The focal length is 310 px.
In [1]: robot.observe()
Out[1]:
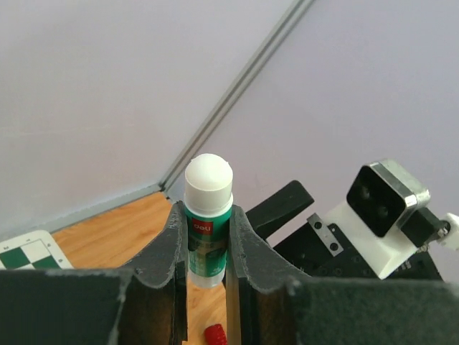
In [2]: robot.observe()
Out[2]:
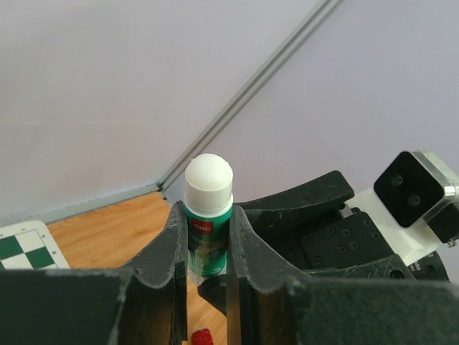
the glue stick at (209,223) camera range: 11.7 centimetres
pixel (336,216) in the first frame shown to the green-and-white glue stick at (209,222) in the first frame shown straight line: 15.3 centimetres
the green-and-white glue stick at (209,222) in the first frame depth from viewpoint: 11.8 centimetres
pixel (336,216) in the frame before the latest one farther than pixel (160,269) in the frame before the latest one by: 16.7 centimetres
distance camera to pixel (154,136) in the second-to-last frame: 67.2 centimetres
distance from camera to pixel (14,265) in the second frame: 47.8 centimetres
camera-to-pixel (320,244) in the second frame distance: 21.3 centimetres
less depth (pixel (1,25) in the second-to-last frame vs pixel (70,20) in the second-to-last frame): Pixel (1,25) in the second-to-last frame
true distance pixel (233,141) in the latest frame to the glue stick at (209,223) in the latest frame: 71.5 centimetres
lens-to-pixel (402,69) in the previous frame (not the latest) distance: 64.0 centimetres
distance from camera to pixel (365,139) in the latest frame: 69.8 centimetres
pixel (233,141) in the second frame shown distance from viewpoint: 82.5 centimetres
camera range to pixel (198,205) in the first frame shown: 11.4 centimetres
